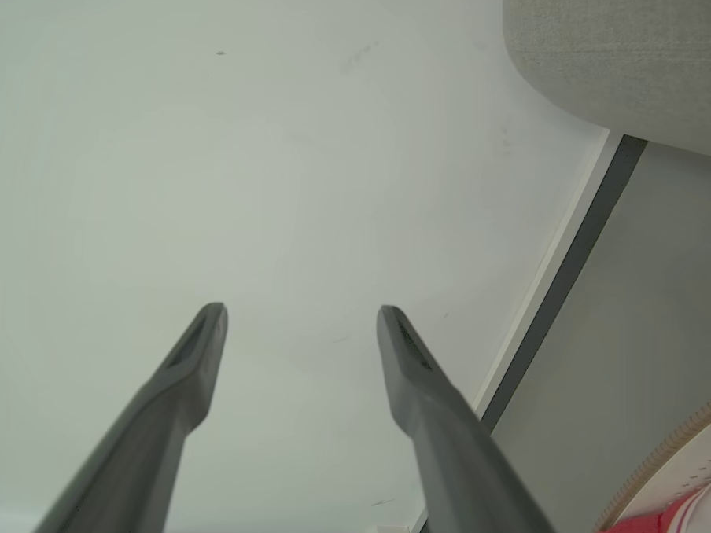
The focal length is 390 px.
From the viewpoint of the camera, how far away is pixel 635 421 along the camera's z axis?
21.18 inches

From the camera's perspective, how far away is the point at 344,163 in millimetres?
534

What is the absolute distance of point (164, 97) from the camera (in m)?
0.463

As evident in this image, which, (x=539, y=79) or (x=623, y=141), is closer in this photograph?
(x=539, y=79)

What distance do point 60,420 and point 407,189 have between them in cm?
76.7

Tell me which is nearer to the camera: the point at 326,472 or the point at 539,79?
the point at 539,79

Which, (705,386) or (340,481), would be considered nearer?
(705,386)

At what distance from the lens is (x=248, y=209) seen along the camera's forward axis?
0.539 metres

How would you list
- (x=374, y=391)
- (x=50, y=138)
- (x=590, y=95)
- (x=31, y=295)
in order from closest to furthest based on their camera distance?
(x=590, y=95) < (x=50, y=138) < (x=31, y=295) < (x=374, y=391)

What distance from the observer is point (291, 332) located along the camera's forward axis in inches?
25.12

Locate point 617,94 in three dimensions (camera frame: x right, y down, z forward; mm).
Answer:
(174, -115, 279)

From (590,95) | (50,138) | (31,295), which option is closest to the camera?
(590,95)

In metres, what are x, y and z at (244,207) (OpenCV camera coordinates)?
(-0.160, -0.084, 0.537)

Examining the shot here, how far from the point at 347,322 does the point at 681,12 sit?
525 mm

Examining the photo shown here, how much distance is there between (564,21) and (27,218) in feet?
2.142

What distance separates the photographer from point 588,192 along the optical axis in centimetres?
59.9

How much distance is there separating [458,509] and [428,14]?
1.762ft

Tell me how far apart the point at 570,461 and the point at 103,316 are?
791 mm

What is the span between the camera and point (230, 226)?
0.546 meters

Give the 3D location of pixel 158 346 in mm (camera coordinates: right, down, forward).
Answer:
(-338, 136, 612)

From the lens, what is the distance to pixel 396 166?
1.798ft

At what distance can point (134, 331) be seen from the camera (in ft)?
1.949

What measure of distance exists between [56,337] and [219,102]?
1.564 feet
